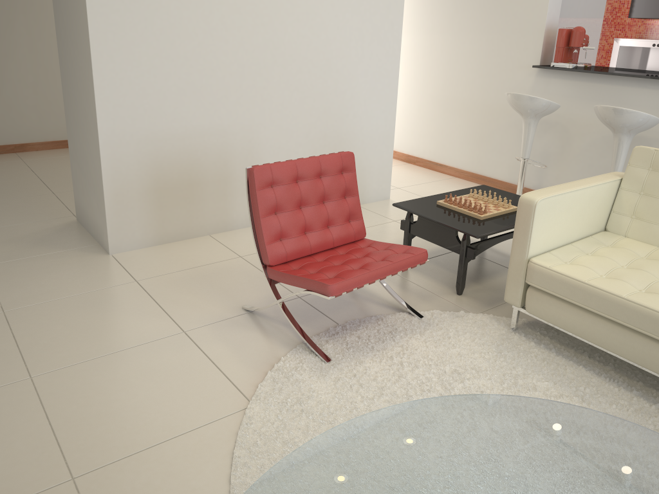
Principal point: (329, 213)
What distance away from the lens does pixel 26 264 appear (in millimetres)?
3550

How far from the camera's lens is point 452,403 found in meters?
1.75

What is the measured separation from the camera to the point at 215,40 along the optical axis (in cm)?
377

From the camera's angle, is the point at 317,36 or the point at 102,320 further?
the point at 317,36

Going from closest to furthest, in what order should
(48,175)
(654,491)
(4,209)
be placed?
(654,491), (4,209), (48,175)

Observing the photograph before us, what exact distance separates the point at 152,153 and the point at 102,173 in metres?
0.34

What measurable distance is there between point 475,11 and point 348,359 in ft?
13.4

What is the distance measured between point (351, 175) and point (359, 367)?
1.11 meters

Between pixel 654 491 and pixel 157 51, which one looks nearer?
pixel 654 491

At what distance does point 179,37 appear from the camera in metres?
3.62

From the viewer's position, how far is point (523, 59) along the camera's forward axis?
5166 mm

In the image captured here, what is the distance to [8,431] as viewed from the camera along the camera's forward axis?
2.14m

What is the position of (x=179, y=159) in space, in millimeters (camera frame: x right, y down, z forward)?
(-1015, -362, 3848)

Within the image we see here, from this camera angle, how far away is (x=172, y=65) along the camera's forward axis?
364 cm

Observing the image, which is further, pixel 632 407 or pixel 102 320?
pixel 102 320

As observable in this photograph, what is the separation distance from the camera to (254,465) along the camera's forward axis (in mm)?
2016

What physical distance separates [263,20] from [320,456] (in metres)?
3.16

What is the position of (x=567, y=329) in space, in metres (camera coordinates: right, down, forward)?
(1.12, 0.55, 2.68)

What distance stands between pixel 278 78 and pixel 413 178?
224 centimetres

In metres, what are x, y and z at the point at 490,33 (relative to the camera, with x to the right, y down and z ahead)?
(1.52, -1.71, 5.40)

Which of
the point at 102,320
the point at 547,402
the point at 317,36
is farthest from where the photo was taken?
the point at 317,36

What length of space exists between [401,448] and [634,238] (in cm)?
216

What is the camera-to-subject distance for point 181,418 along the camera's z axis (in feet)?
7.37
